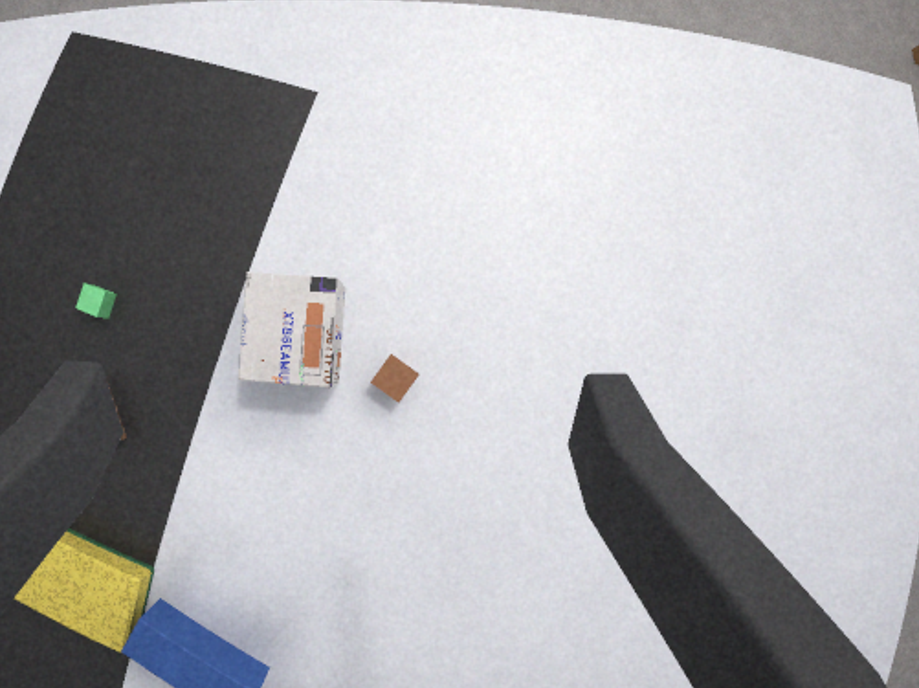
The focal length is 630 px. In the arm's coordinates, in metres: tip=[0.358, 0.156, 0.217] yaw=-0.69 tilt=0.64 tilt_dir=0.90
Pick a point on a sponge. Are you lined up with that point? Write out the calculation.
Sponge: at (90, 589)
Going straight down, the gripper lands at: (384, 372)
Offset right in the picture ≈ -0.198 m
Offset up in the picture ≈ -0.158 m
Picture right, in the arm's axes = (cos(yaw), sin(yaw)) = (cos(-0.69), sin(-0.69)) = (0.771, -0.637)
Picture up, in the arm's axes = (-sin(yaw), cos(yaw)) = (0.637, 0.771)
Move = offset right · picture right + offset up · picture up = -0.198 · (0.771, -0.637) + (-0.158) · (0.637, 0.771) = (-0.253, 0.004) m
Target = tip + move = (0.358, 0.156) + (-0.253, 0.004) = (0.105, 0.160) m
Length of the move = √((-0.253)² + 0.004²) = 0.253 m
Lined up (within 0.02 m)? 0.253 ≥ 0.02, so no
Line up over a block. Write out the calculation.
Block: at (395, 378)
Going straight down, the gripper lands at: (384, 372)
Offset right in the picture ≈ 0.007 m
Offset up in the picture ≈ -0.004 m
Picture right, in the arm's axes = (cos(yaw), sin(yaw)) = (cos(-0.69), sin(-0.69)) = (0.771, -0.637)
Picture up, in the arm's axes = (-sin(yaw), cos(yaw)) = (0.637, 0.771)
Move = offset right · picture right + offset up · picture up = 0.007 · (0.771, -0.637) + (-0.004) · (0.637, 0.771) = (0.003, -0.008) m
Target = tip + move = (0.358, 0.156) + (0.003, -0.008) = (0.361, 0.148) m
Length of the move = √(0.003² + (-0.008)²) = 0.009 m
Already lined up (within 0.02 m)? 0.009 < 0.02, so yes
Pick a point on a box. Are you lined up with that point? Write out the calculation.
Box: at (292, 329)
Going straight down, the gripper lands at: (384, 372)
Offset right in the picture ≈ -0.051 m
Offset up in the picture ≈ 0.024 m
Picture right, in the arm's axes = (cos(yaw), sin(yaw)) = (cos(-0.69), sin(-0.69)) = (0.771, -0.637)
Picture up, in the arm's axes = (-sin(yaw), cos(yaw)) = (0.637, 0.771)
Move = offset right · picture right + offset up · picture up = -0.051 · (0.771, -0.637) + 0.024 · (0.637, 0.771) = (-0.024, 0.051) m
Target = tip + move = (0.358, 0.156) + (-0.024, 0.051) = (0.334, 0.207) m
Length of the move = √((-0.024)² + 0.051²) = 0.056 m
Lined up (within 0.02 m)? 0.056 ≥ 0.02, so no
